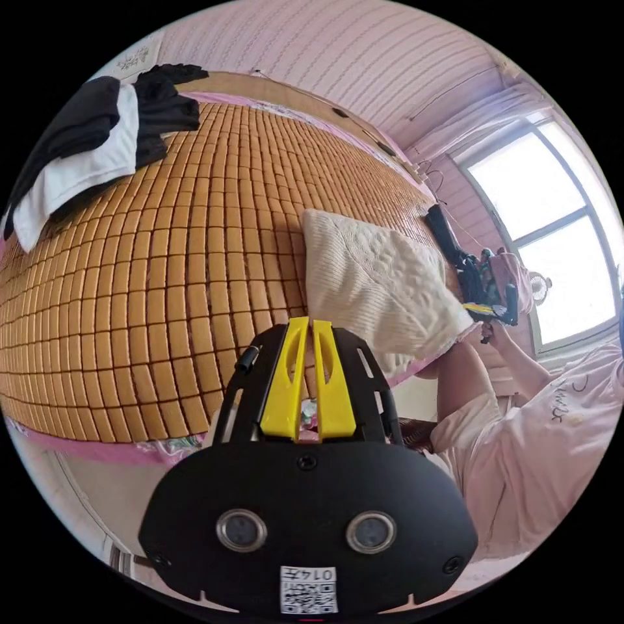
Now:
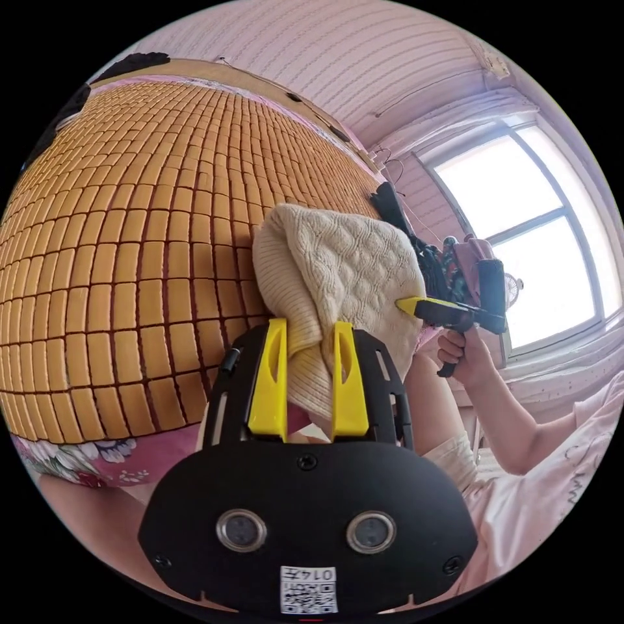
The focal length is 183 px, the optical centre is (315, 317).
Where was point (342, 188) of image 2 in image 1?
[408, 217]
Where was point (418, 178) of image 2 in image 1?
[454, 179]
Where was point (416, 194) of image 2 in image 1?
[454, 196]
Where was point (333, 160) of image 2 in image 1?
[395, 187]
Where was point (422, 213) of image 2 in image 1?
[460, 215]
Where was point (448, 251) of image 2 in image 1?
[485, 261]
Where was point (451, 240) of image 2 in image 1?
[487, 252]
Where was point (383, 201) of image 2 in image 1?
[434, 220]
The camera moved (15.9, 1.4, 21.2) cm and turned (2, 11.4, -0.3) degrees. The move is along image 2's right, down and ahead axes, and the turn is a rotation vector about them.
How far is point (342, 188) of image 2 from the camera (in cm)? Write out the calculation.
Match in image 1: (408, 217)
Lens distortion: too large to triangulate
Depth by eye ~ 46.4 cm
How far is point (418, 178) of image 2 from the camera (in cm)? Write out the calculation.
Match in image 1: (454, 179)
Lens distortion: too large to triangulate
Depth by eye ~ 136.5 cm
